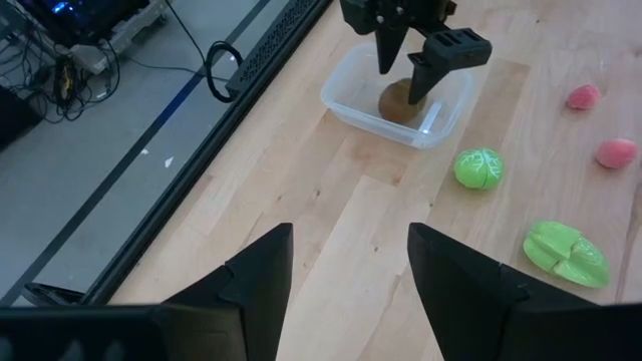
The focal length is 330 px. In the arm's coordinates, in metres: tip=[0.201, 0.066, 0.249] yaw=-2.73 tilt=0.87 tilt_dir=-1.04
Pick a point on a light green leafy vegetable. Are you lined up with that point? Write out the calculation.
Light green leafy vegetable: at (558, 249)
Going straight down, the gripper lands at: (370, 323)
Offset right in the picture ~ 0.178 m
Offset up in the picture ~ 0.055 m
Picture right, in the arm's axes = (cos(yaw), sin(yaw)) = (cos(-2.73), sin(-2.73)) = (-0.916, -0.400)
Picture up, in the arm's axes = (-sin(yaw), cos(yaw)) = (0.400, -0.916)
Move = offset right * picture right + offset up * picture up = 0.178 * (-0.916, -0.400) + 0.055 * (0.400, -0.916) = (-0.141, -0.122) m
New position = tip + move = (0.201, 0.066) + (-0.141, -0.122) = (0.060, -0.056) m
Length of the move = sqrt((-0.141)**2 + (-0.122)**2) = 0.186 m
Lined up (within 0.02 m)? 0.186 >= 0.02, so no
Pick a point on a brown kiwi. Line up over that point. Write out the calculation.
Brown kiwi: at (397, 111)
Going straight down, the gripper lands at: (370, 323)
Offset right in the picture ~ 0.052 m
Offset up in the picture ~ 0.240 m
Picture right, in the arm's axes = (cos(yaw), sin(yaw)) = (cos(-2.73), sin(-2.73)) = (-0.916, -0.400)
Picture up, in the arm's axes = (-sin(yaw), cos(yaw)) = (0.400, -0.916)
Move = offset right * picture right + offset up * picture up = 0.052 * (-0.916, -0.400) + 0.240 * (0.400, -0.916) = (0.048, -0.241) m
New position = tip + move = (0.201, 0.066) + (0.048, -0.241) = (0.249, -0.175) m
Length of the move = sqrt(0.048**2 + (-0.241)**2) = 0.246 m
Already lined up (within 0.02 m)? 0.246 >= 0.02, so no
